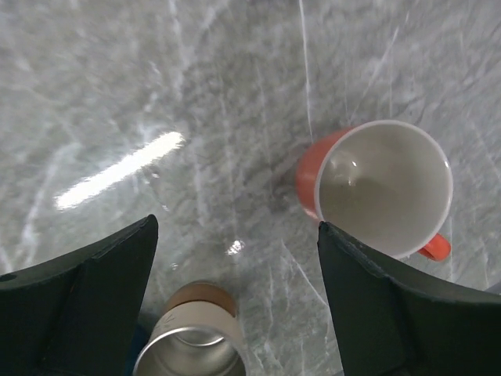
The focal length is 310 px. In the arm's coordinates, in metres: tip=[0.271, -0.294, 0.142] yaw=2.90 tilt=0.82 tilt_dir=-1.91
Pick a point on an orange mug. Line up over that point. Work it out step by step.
Orange mug: at (374, 179)
Spot straight below the gripper: (229, 201)
Error right in the image: about 0.123 m
Error up in the image: about 0.021 m
Image right, in the arm's axes = (cos(yaw), sin(yaw)) = (cos(2.90), sin(2.90)) = (-0.971, 0.239)
Image up, in the arm's axes = (-sin(yaw), cos(yaw)) = (-0.239, -0.971)
Move = error right * image right + error up * image up = 0.123 * (-0.971, 0.239) + 0.021 * (-0.239, -0.971) = (-0.124, 0.009) m
Target = tip + move = (0.271, -0.294) + (-0.124, 0.009) = (0.147, -0.285) m
Distance to move = sqrt((-0.124)^2 + 0.009^2) = 0.124 m
Lined up before moving (within 0.02 m)? 0.124 >= 0.02, so no
